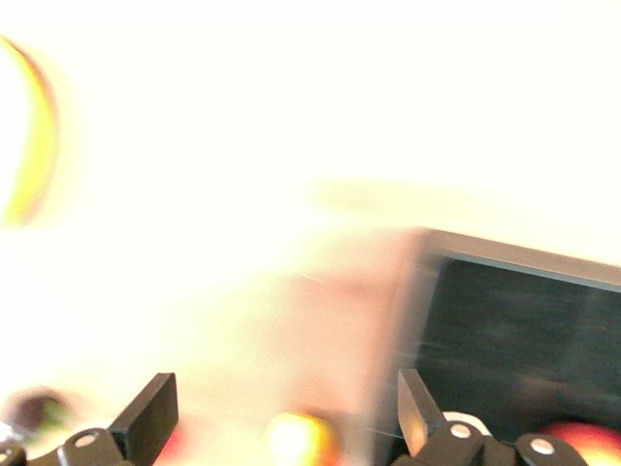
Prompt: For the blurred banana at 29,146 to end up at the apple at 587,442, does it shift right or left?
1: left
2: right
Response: 2

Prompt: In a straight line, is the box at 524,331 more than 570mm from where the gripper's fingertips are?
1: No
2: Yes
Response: 1

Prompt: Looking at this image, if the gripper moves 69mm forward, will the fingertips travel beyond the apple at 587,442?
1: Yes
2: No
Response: 2

